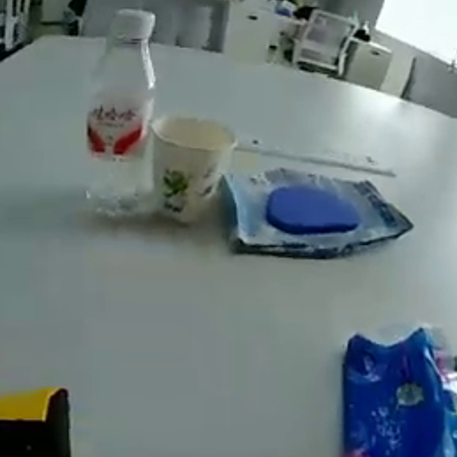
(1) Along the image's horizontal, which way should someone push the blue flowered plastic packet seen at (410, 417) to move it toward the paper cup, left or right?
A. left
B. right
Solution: A. left
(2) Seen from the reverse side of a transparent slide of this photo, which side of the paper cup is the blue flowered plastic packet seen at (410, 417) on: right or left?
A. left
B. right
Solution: A. left
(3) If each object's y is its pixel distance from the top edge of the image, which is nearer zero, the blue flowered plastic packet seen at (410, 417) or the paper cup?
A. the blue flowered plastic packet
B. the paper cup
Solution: B. the paper cup
